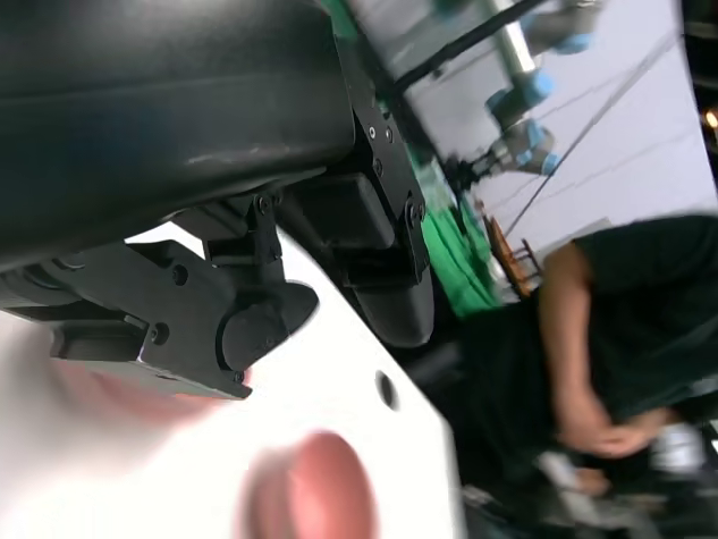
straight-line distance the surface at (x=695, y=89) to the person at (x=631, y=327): 1.625 meters
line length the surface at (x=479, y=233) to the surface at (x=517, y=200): 0.531 meters
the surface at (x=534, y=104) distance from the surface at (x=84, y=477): 1.228 meters
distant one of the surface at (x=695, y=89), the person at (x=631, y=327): the surface at (x=695, y=89)
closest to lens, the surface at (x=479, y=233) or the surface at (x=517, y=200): the surface at (x=479, y=233)
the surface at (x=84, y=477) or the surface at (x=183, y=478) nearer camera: the surface at (x=84, y=477)
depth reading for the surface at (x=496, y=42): 1.138 meters
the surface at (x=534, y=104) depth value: 1.165 meters
